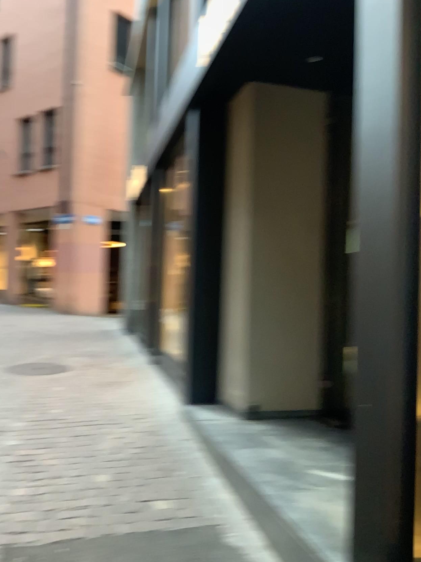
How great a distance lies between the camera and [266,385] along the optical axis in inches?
166

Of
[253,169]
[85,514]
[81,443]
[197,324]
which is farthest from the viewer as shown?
[197,324]

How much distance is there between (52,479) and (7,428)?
41.2 inches

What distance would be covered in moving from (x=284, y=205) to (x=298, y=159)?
397mm

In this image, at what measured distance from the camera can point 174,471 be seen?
3346 millimetres

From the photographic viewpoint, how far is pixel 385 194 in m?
1.69

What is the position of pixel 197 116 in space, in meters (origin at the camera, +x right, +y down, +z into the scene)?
(-0.11, -1.40, 4.62)

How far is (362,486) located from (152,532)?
4.15 feet

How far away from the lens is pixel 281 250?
4288mm

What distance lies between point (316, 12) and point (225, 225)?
193 cm

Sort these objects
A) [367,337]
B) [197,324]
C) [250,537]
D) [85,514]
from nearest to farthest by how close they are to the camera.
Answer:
[367,337] < [250,537] < [85,514] < [197,324]

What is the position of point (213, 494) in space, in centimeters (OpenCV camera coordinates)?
(1, 118, 303)

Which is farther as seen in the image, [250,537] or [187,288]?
[187,288]

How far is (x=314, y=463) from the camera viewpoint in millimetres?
2975

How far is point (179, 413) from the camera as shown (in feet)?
15.0

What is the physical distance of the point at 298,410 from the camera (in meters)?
4.27

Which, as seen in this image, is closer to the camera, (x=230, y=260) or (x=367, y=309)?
(x=367, y=309)

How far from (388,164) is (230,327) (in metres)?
2.68

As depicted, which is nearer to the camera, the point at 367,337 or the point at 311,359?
the point at 367,337

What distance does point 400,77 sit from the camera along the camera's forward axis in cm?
168

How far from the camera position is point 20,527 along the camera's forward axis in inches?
102

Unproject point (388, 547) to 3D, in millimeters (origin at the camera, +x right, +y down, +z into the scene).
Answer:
(536, 805, 1664)

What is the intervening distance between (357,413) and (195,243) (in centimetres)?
309
